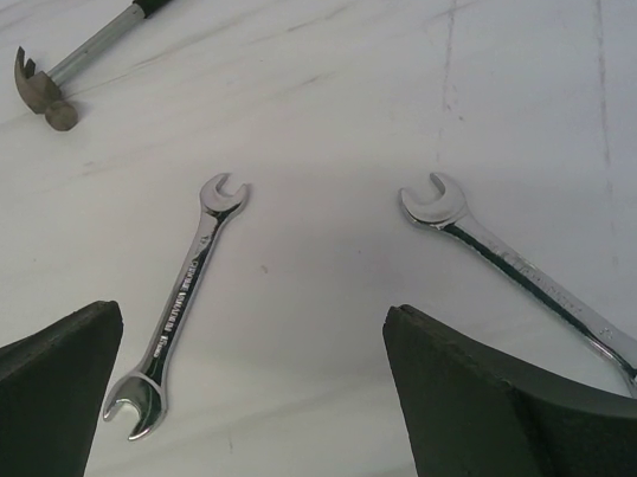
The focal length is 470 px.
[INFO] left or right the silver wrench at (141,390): Left
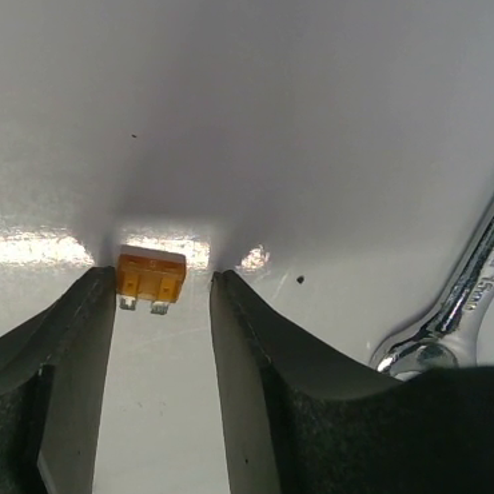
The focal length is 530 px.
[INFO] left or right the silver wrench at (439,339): Right
